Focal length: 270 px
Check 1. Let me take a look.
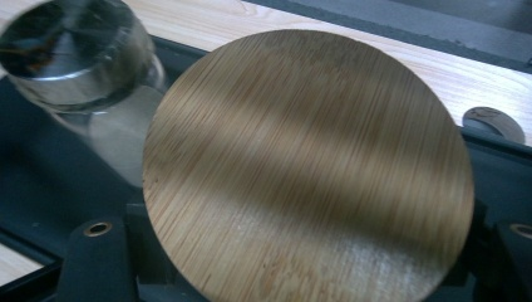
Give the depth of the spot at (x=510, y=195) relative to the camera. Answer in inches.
7.5 inches
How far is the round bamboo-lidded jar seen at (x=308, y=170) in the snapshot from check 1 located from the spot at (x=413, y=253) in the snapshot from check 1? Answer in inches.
1.2 inches
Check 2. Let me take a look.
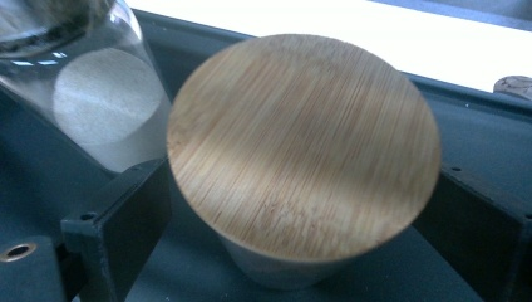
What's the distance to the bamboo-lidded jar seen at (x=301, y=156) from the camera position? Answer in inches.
2.5 inches
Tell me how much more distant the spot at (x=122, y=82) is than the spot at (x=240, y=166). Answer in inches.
2.0 inches
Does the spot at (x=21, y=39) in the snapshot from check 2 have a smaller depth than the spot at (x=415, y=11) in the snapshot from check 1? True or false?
true
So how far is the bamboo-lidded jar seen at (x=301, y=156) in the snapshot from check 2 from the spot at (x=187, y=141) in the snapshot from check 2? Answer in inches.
1.1 inches
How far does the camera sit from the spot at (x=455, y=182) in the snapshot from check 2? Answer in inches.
3.0 inches
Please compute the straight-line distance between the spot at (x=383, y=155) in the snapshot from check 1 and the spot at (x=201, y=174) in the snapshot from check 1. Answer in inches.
1.8 inches
